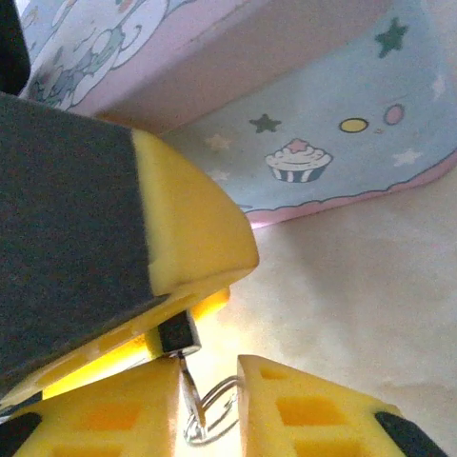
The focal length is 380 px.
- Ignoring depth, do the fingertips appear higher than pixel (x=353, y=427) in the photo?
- yes
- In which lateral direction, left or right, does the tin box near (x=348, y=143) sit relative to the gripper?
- right
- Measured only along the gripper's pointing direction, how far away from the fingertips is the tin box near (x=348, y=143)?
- 0.024 m
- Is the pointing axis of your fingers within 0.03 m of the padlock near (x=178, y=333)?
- yes
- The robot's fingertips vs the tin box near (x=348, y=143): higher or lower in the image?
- lower
